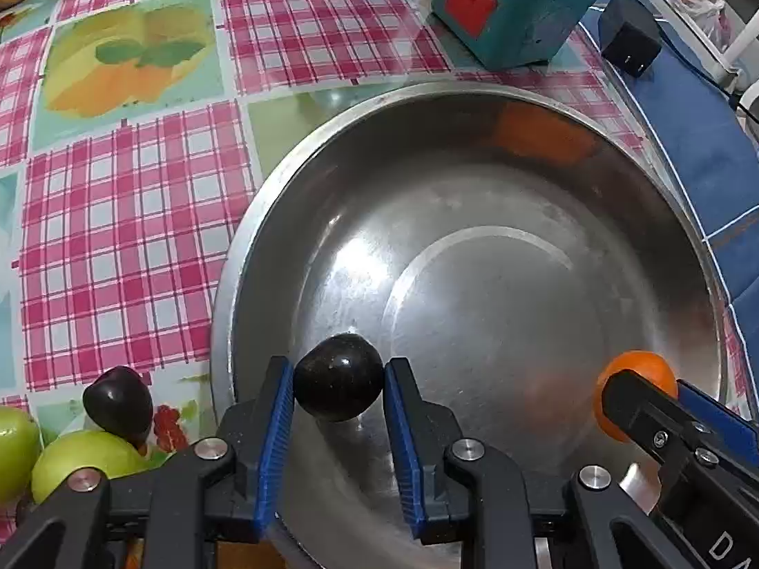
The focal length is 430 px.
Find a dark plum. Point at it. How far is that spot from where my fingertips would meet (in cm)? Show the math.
Where the fingertips would meet: at (332, 368), depth ≈ 13.1 cm
Dark plum: at (338, 377), depth ≈ 10.9 cm
Ahead = object depth - fingertip depth = 10.9 - 13.1 = -2.2 cm
Right of the fingertips ≈ 0.2 cm
Down from the fingertips ≈ -0.3 cm
Distance = √(ahead² + right² + down²) = √((-2.2)² + 0.2² + (-0.3)²) = 2.2 cm
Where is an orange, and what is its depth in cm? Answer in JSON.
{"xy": [655, 366], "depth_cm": 12.5}
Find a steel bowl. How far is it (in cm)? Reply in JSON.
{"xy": [472, 158], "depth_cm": 19.2}
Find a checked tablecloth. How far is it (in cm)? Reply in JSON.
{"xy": [106, 213], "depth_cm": 17.6}
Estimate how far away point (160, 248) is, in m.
0.173
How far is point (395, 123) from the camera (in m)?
0.173
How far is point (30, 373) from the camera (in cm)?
14.8
